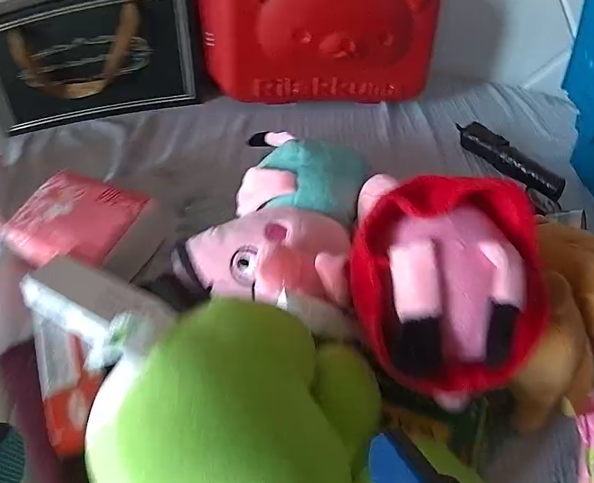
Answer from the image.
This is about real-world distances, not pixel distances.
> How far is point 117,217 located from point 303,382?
Roughly 0.217 meters
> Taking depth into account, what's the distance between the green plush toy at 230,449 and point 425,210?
Roughly 0.141 meters
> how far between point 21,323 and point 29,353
Roughly 0.048 meters
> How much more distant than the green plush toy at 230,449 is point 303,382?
Roughly 0.039 meters
